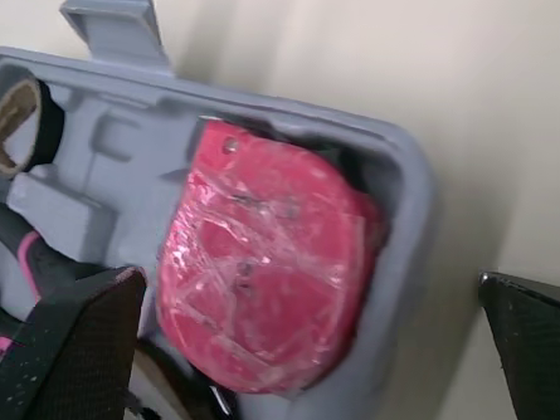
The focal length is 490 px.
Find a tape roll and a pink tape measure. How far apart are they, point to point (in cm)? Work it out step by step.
Tape roll: pixel (24, 121), depth: about 19.4 cm
Pink tape measure: pixel (264, 272), depth: about 11.0 cm
Difference in the image plane: about 11.4 cm
Depth difference = 19.4 - 11.0 = 8.4 cm
Straight-line distance = sqrt(difference in the image plane^2 + depth difference^2) = sqrt(11.4^2 + 8.4^2) = 14.2 cm
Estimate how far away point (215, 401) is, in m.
0.129
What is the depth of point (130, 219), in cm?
15.3
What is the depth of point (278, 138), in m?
0.115
